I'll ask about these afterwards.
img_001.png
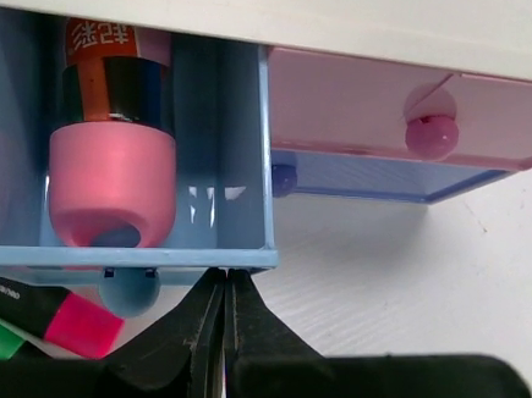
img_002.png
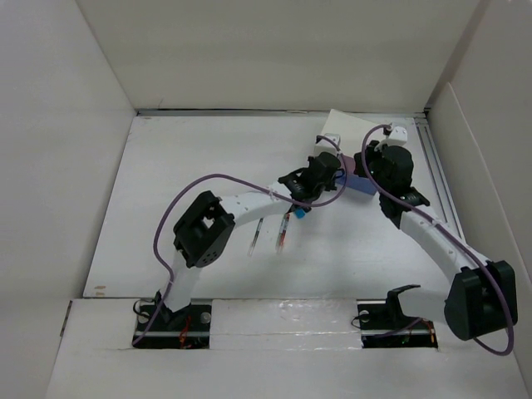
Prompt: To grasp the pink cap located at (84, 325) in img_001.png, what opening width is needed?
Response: 3.2cm

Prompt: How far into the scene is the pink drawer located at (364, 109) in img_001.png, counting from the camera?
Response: 16.8cm

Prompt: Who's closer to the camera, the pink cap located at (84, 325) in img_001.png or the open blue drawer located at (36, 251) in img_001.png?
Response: the open blue drawer

